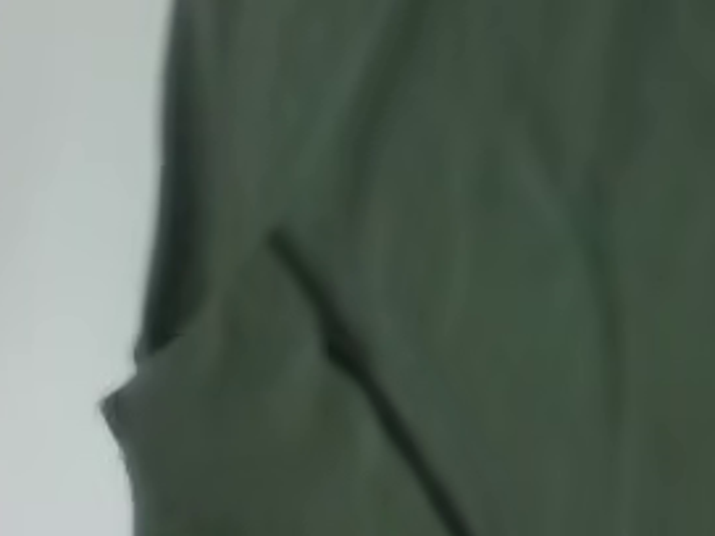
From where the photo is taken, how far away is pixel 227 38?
0.557 m

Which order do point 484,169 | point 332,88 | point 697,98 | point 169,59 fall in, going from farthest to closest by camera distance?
point 169,59, point 332,88, point 484,169, point 697,98

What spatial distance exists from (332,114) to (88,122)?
0.204 m

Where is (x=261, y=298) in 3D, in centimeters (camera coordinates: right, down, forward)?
(-2.9, 0.9, 49.1)

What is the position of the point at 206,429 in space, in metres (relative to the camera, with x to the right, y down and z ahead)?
(-0.046, 0.050, 0.499)

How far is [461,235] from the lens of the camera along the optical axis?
0.421 meters

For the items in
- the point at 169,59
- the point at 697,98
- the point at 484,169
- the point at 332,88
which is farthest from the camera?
the point at 169,59

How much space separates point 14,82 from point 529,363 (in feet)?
1.389

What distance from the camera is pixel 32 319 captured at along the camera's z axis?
676 mm

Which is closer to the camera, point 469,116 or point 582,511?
point 582,511

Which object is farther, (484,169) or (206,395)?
(206,395)

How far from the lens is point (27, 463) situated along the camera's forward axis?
0.651 metres

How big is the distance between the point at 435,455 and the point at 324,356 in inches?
2.41

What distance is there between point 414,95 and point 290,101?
2.75 inches

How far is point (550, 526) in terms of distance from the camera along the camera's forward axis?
1.212 ft

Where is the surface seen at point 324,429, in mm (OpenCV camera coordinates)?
(-9, 46, 453)

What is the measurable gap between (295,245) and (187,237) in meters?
0.073

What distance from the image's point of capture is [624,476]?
13.82 inches

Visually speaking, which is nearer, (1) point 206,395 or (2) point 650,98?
(2) point 650,98

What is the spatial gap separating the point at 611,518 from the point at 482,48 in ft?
0.463

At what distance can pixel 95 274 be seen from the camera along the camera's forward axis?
0.628 m

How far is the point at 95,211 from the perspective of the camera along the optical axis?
0.640 meters

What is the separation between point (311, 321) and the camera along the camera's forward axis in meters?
0.469
